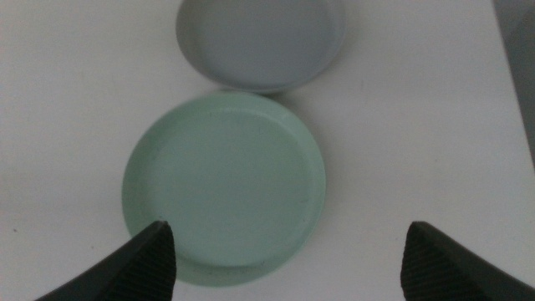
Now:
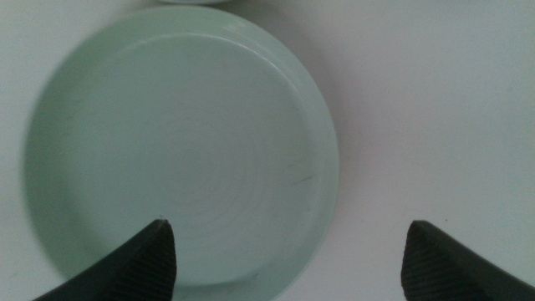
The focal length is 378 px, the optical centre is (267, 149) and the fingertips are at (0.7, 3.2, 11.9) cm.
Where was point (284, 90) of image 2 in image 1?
[295, 147]
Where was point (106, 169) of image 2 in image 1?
[174, 183]
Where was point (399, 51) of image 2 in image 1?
[367, 132]
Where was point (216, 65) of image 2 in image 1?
[254, 128]
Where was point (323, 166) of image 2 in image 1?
[315, 193]
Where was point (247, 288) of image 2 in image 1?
[255, 270]
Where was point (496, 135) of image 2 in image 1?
[428, 187]
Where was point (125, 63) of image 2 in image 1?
[198, 122]
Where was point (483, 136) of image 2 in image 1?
[420, 187]
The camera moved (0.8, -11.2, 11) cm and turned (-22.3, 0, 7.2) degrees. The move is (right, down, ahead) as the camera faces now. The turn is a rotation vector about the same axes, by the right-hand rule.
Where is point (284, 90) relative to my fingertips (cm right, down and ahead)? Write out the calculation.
Same point in image 1: (295, 147)
Lens distortion: small
With the camera's turn undone = (295, 147) rotated by (22.3, 0, -7.2) degrees = (287, -12)
Shift in y = -12 - 90 = -102 px
Pixels from centre = -12 - 149 = -161 px
Depth = (focal length × move down - pixels from centre × move ahead) / shift = (378 × (-11.2) - (-161) × 11) / (-102) = (-4233.6 - (-1771)) / (-102) = -2462.6 / (-102) = 24.1 cm
Right of the camera = (x - centre x) × depth / focal length = (284 - 267) × 24.1 / 378 = 1.1 cm
Down from the camera = (y - centre y) × depth / focal length = (90 - 149) × 24.1 / 378 = -3.8 cm
From the fingertips = (right, down, depth) - fingertips = (1.1, -3.8, 24.1) - (0.7, 3.2, 11.9) = (0.4, -7.0, 12.2) cm
Would the fingertips close on that exact spot? no
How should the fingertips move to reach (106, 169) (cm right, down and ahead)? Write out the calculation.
Same point in image 1: (174, 183)
Lens distortion: small
With the camera's turn undone = (174, 183) rotated by (22.3, 0, -7.2) degrees = (166, 45)
Shift in y = 45 - 169 = -124 px
Pixels from centre = 45 - 149 = -104 px
Depth = (focal length × move down - pixels from centre × move ahead) / shift = (378 × (-11.2) - (-104) × 11) / (-124) = (-4233.6 - (-1144)) / (-124) = -3089.6 / (-124) = 24.9 cm
Right of the camera = (x - centre x) × depth / focal length = (106 - 267) × 24.9 / 378 = -10.6 cm
Down from the camera = (y - centre y) × depth / focal length = (169 - 149) × 24.9 / 378 = 1.3 cm
From the fingertips = (right, down, depth) - fingertips = (-10.6, 1.3, 24.9) - (0.7, 3.2, 11.9) = (-11.3, -1.9, 13.0) cm
Would the fingertips close on that exact spot? no
